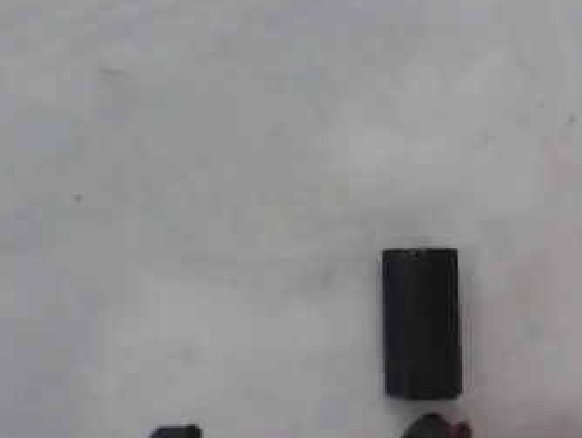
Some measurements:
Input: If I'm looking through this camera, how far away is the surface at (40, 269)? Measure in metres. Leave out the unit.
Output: 0.204
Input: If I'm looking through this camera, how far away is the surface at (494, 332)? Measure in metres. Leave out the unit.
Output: 0.193
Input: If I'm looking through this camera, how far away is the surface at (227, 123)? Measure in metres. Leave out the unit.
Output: 0.201
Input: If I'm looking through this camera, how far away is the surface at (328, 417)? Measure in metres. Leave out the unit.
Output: 0.197
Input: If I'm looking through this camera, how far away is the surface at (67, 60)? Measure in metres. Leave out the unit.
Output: 0.205
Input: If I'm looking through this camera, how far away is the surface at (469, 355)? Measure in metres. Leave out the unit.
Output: 0.194
